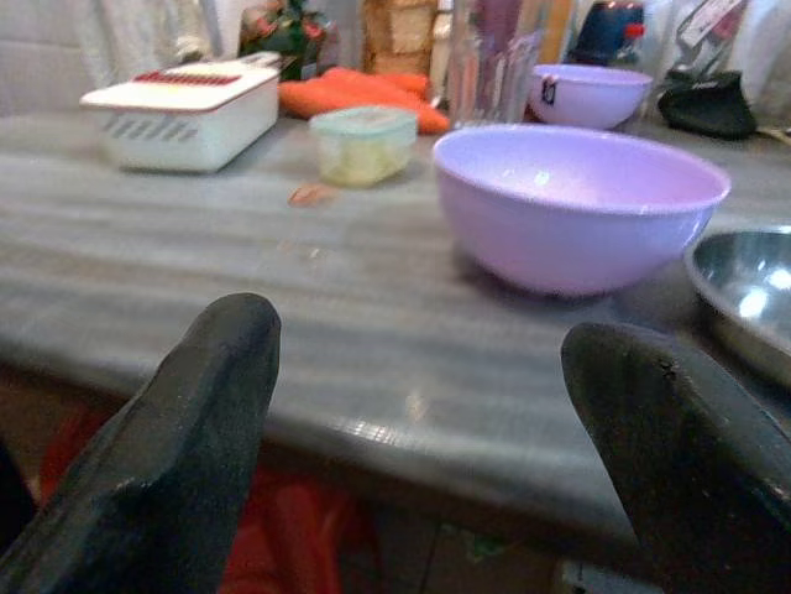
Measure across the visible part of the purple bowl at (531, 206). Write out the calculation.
Physical size ≈ 11.7 cm
Opposite edges: (438, 196), (703, 227)
Size in the image = sqrt((703 - 438)^2 + (227 - 196)^2) = 267 px
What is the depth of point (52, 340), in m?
0.21
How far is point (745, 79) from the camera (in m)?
0.61
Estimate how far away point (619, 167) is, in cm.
28.9
